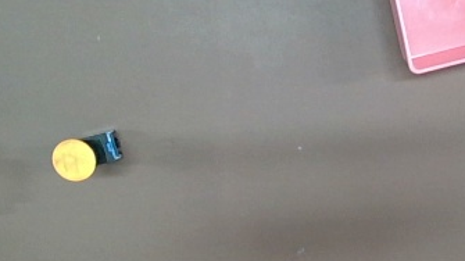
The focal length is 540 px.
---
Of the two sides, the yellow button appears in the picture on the left.
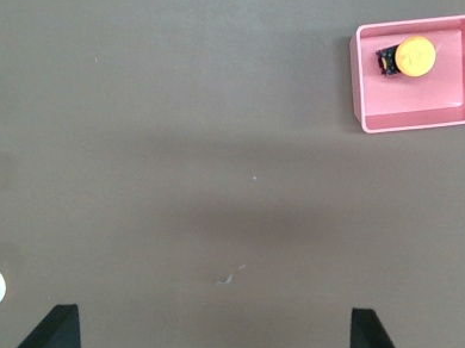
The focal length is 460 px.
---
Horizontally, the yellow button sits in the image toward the right.
